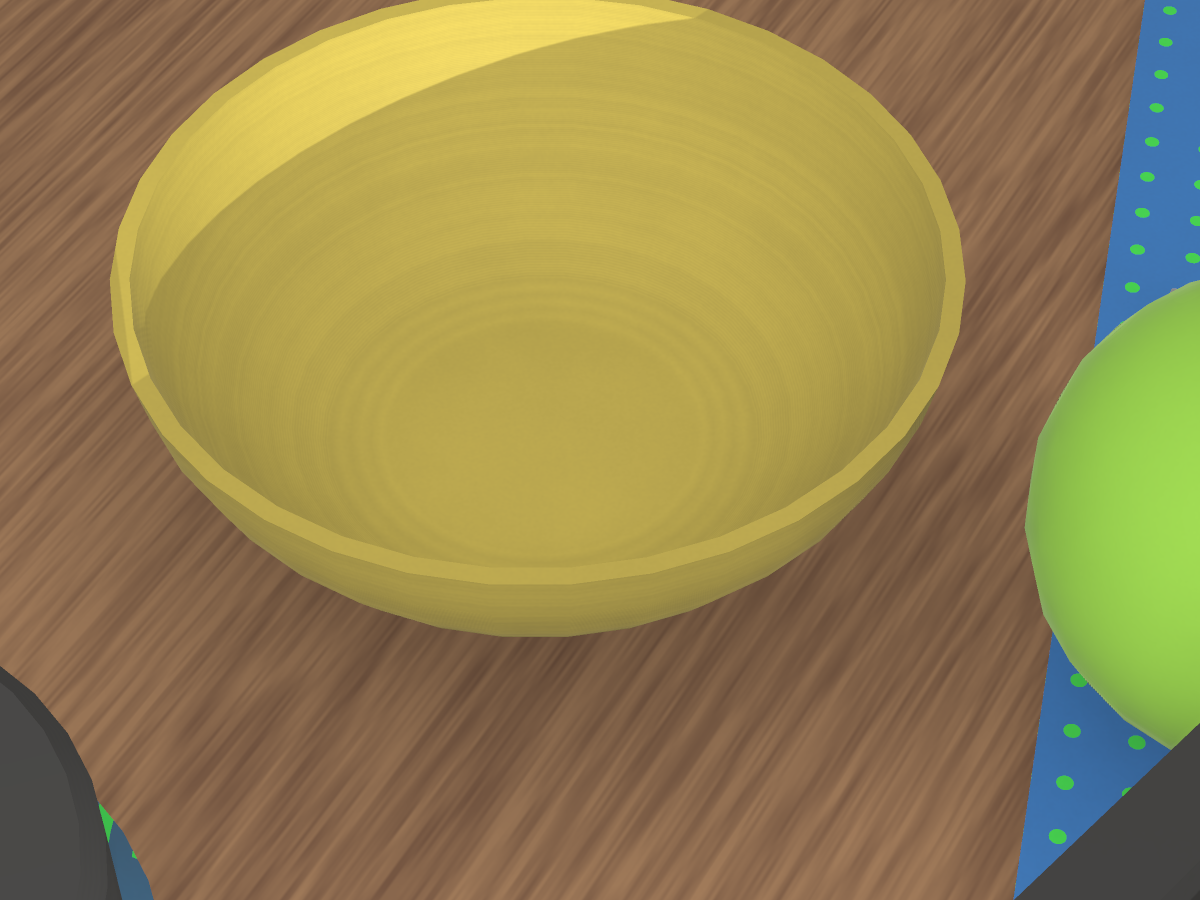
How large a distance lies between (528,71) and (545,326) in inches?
1.74

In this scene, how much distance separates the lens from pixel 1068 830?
397 mm

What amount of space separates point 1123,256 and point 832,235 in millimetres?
62

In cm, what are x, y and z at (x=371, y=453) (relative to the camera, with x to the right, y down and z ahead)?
(-3.8, 0.1, 44.2)

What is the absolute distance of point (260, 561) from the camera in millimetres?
432

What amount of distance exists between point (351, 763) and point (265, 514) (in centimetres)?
4.7

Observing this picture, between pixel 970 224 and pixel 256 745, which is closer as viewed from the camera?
pixel 256 745

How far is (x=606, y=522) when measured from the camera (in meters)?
0.432

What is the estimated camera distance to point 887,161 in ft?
1.429

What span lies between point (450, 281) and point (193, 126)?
56mm

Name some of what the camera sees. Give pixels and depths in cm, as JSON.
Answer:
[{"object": "bowl", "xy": [538, 307], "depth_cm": 46.4}]

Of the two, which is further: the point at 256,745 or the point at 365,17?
the point at 365,17

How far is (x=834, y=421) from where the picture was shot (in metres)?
0.432

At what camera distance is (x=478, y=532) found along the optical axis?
0.431 m

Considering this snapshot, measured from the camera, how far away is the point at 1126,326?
387 mm

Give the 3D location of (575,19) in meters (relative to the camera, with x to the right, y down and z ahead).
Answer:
(-0.004, -0.074, 0.459)

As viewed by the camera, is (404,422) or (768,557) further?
(404,422)

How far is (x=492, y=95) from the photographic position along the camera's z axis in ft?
1.527
